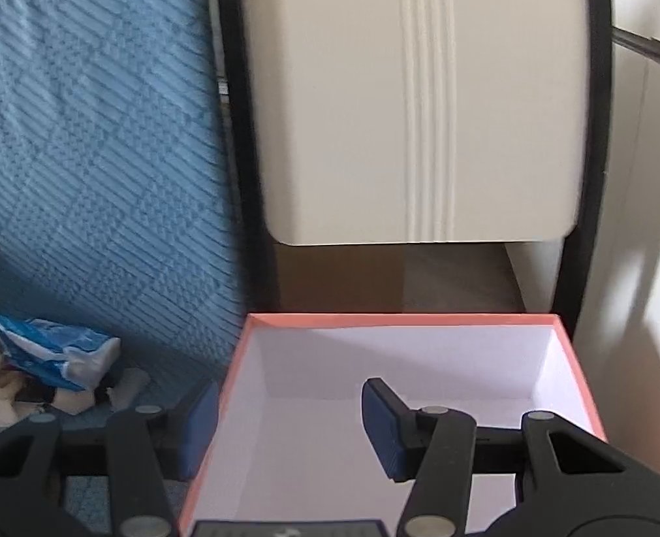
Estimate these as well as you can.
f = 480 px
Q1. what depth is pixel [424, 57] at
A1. Around 369 mm

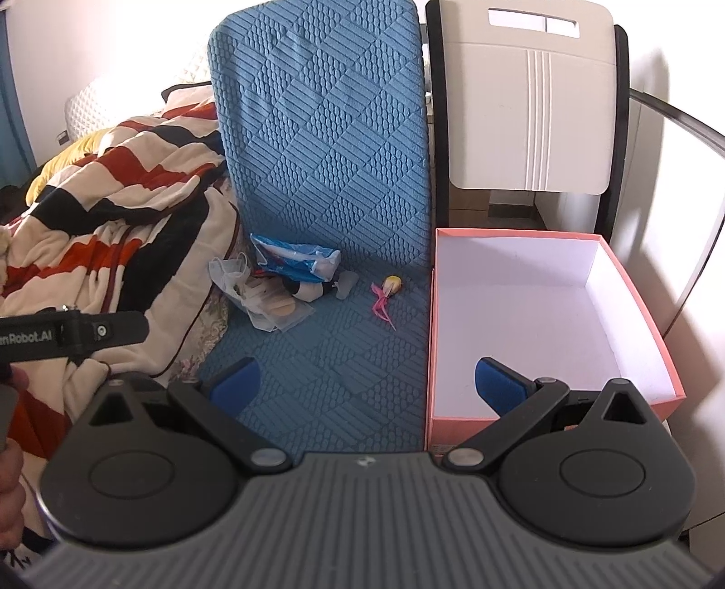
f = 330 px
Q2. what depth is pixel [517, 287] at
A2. Around 573 mm

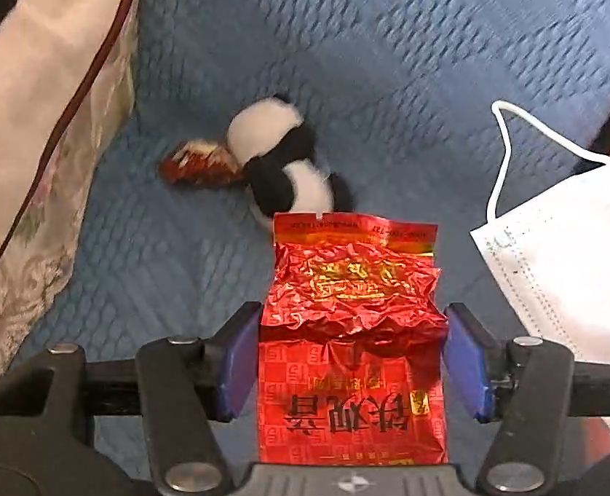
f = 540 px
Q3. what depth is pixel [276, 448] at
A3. Around 136 mm

